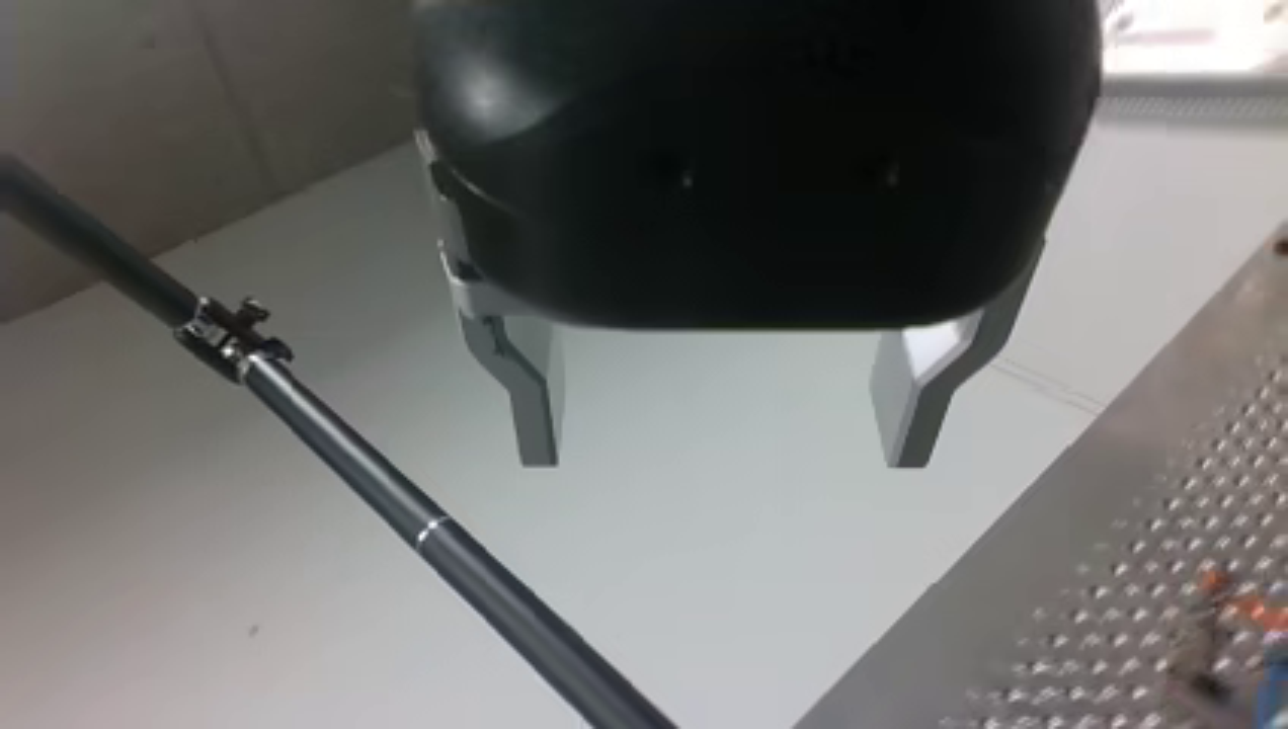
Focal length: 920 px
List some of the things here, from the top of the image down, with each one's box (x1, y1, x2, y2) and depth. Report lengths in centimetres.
1. black metal tripod pole: [0, 158, 674, 729], 72.7 cm
2. perforated metal panel: [799, 246, 1288, 729], 47.0 cm

